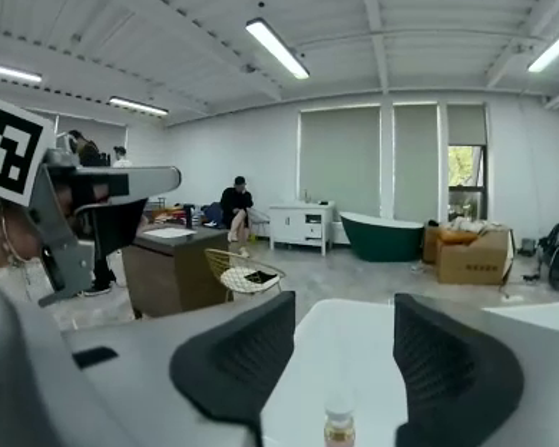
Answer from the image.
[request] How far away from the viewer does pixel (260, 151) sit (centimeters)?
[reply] 422.7 cm
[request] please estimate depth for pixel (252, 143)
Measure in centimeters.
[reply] 428.7 cm
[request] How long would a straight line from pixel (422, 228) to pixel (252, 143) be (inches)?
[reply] 137.3 in
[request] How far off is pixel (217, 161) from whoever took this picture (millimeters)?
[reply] 4829 mm
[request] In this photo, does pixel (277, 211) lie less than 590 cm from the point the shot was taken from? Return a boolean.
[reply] true
